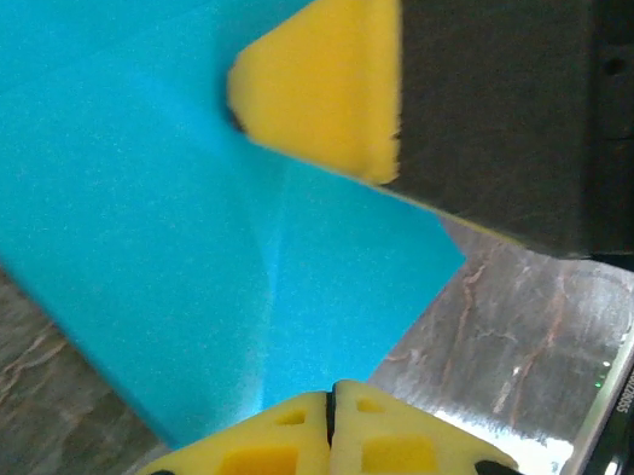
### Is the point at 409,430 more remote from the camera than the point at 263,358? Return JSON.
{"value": false}

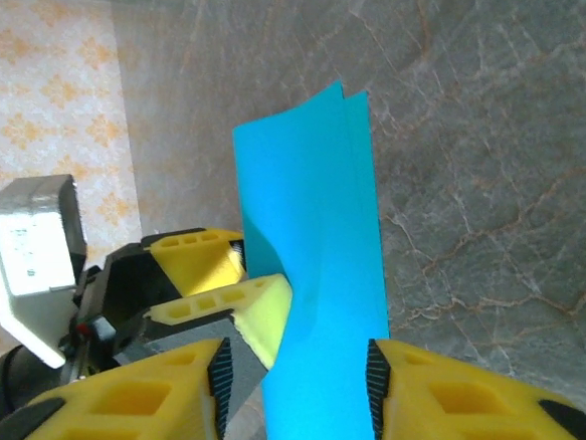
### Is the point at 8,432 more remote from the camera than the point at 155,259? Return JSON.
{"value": false}

